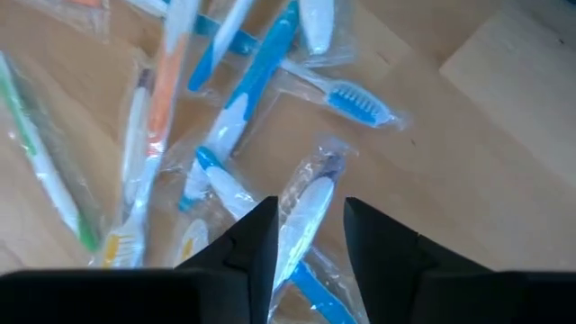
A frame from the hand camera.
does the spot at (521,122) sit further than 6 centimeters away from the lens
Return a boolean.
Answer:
true
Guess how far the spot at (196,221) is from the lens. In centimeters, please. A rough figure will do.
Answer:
15 centimeters, roughly.
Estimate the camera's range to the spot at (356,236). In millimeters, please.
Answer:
Looks like 93 millimeters.
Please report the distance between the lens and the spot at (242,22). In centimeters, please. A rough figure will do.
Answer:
13 centimeters.
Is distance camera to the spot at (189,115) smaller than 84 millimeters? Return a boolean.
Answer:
false
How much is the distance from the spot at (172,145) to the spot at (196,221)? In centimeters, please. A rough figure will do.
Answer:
About 4 centimeters apart.
